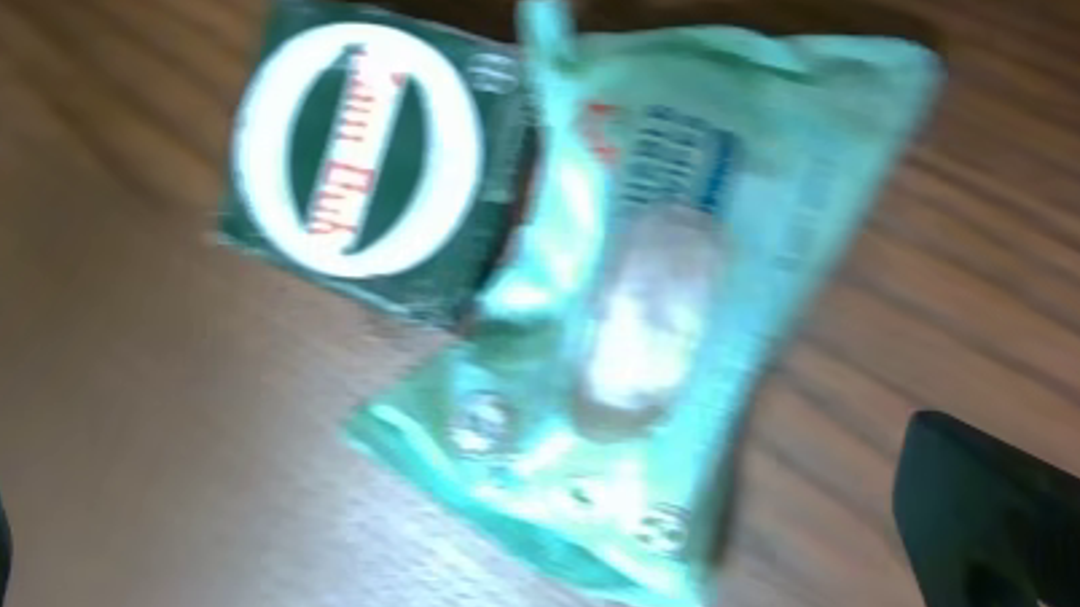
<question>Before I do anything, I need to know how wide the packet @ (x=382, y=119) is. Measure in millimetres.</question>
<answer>It's about 66 mm across.</answer>
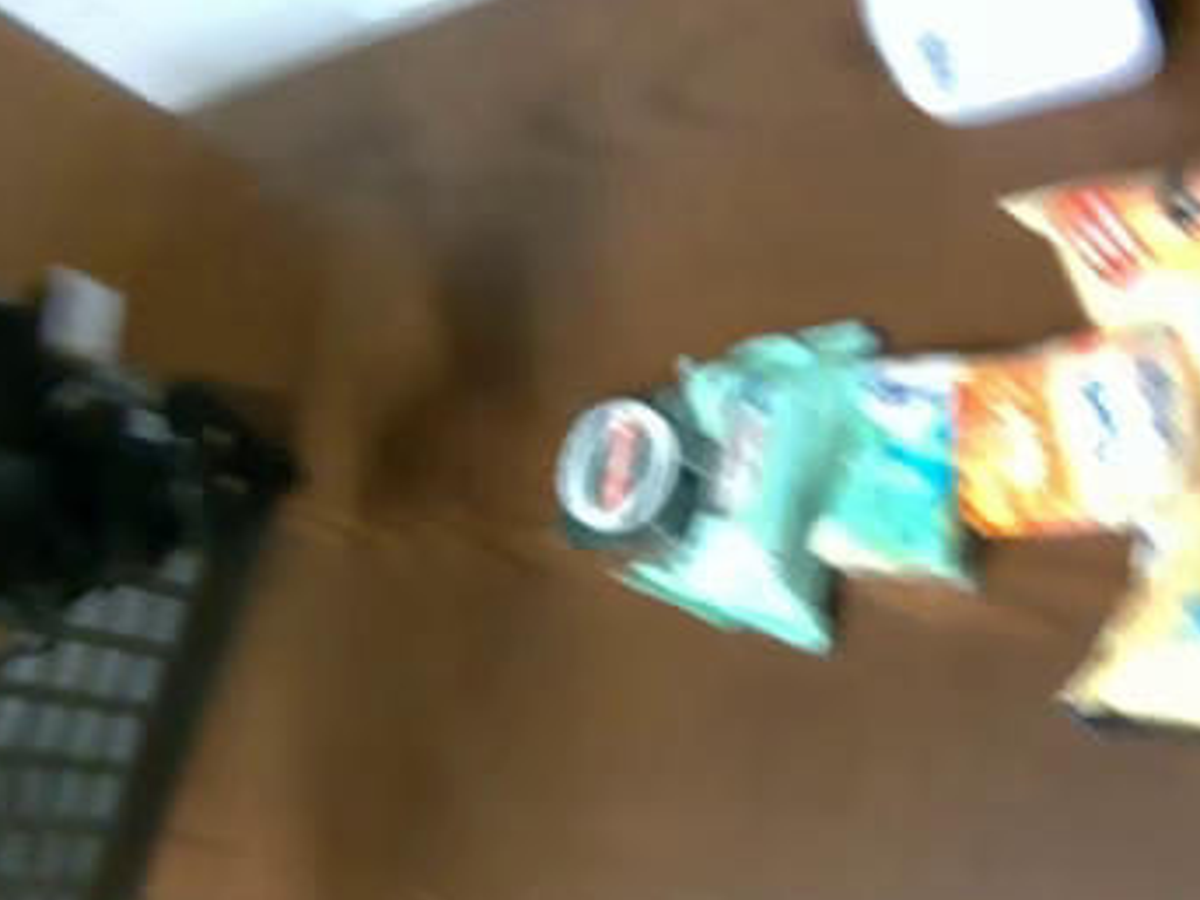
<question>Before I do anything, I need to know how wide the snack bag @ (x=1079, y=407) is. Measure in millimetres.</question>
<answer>It's about 70 mm across.</answer>
